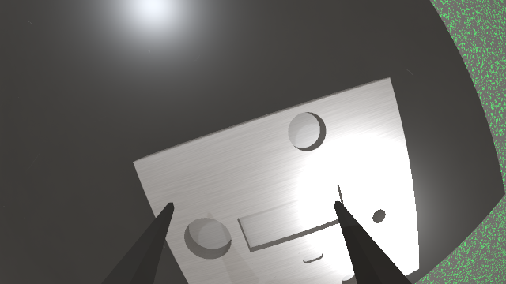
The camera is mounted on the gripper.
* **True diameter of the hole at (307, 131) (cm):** 2.6
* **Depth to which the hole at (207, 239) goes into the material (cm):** 1.6
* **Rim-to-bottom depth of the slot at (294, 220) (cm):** 0.7
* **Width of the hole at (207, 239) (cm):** 3.5
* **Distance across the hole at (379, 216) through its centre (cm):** 1.2
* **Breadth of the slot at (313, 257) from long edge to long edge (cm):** 0.7
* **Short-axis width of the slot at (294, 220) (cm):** 2.9
